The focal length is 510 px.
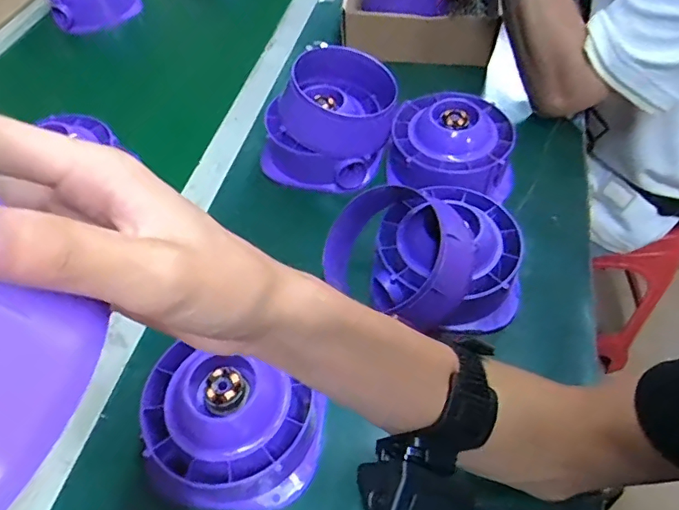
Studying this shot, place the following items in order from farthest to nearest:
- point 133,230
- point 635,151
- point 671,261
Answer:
point 671,261
point 635,151
point 133,230

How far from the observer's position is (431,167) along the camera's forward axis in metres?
0.516

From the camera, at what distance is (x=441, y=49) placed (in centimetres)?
65.8

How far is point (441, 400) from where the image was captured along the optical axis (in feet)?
0.889

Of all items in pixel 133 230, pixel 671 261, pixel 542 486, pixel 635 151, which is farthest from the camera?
pixel 671 261

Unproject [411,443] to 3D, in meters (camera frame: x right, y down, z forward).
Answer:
(0.039, 0.103, 0.278)

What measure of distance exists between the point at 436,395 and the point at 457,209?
220 mm

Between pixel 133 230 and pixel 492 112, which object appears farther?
pixel 492 112

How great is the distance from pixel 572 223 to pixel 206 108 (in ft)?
2.541

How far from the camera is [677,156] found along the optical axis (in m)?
0.647

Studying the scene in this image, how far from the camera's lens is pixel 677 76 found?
50.8cm

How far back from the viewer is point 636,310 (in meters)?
1.037

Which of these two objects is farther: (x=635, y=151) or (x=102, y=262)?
(x=635, y=151)

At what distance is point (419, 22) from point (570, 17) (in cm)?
18.5

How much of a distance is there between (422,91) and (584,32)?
0.260 metres

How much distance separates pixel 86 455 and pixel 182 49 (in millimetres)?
808

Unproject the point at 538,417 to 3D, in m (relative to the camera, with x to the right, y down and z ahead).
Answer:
(0.120, 0.098, 0.307)

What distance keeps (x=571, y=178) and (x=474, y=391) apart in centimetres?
35.7

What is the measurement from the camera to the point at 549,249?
0.530m

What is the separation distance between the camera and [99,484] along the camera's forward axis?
1.280ft

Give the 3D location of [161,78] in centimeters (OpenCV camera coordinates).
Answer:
(-34.4, -34.0, 98.7)

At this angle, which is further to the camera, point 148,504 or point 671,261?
point 671,261

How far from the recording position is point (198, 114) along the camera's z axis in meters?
1.047
